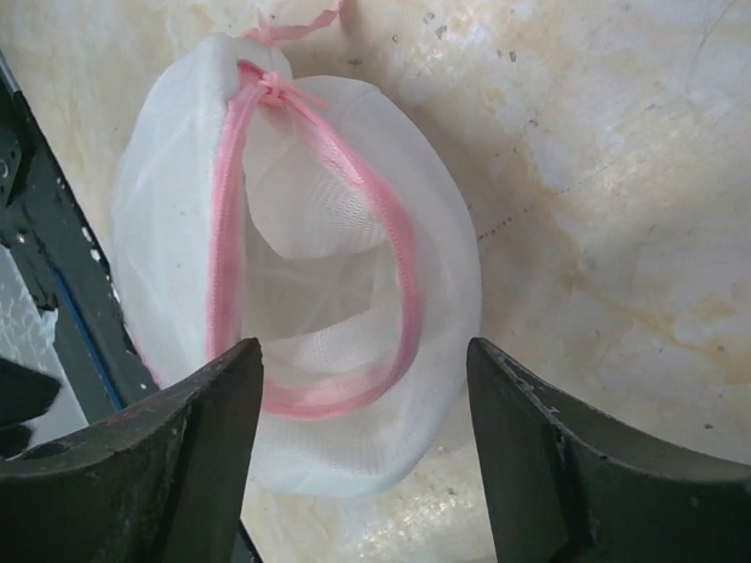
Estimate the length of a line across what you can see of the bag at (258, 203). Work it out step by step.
Real span ≈ 15.0 cm
Edges: (174, 63), (414, 464)
Apparent span = √((414 − 174)² + (464 − 63)²) = 467 px
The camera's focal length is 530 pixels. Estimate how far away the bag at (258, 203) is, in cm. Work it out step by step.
Depth = focal length × real span / apparent span = 530 × 15.0 / 467 = 17.0 cm
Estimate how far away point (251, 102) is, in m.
0.145
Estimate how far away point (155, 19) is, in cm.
27.2
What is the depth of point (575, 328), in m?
0.171
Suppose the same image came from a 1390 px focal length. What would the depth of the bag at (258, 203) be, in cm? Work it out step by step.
Depth = focal length × real span / apparent span = 1390 × 15.0 / 467 = 44.6 cm
